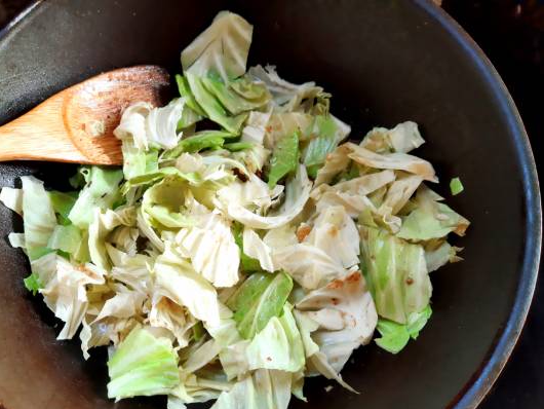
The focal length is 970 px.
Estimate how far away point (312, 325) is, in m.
0.45
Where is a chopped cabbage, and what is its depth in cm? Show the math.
Pixel: (237, 242)
Edge pixels: (24, 279), (463, 217)
Span in pixels = sqrt((463 - 24)^2 + (279 - 217)^2) = 443 px
Real span ≈ 21.0 cm
Depth = focal length * real span / span in pixels = 970 * 21.0 / 443 = 46.0 cm
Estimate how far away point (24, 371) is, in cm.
43.2
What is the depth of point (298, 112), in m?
0.49
